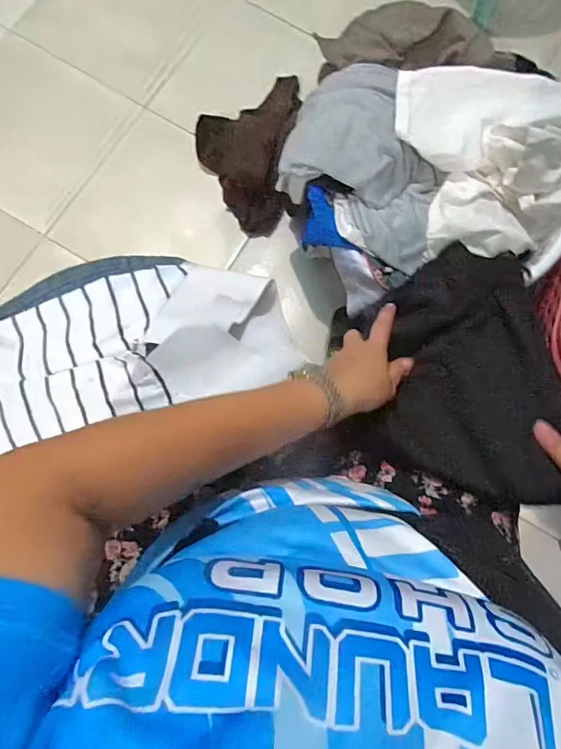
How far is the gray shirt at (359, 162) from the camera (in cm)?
70.9
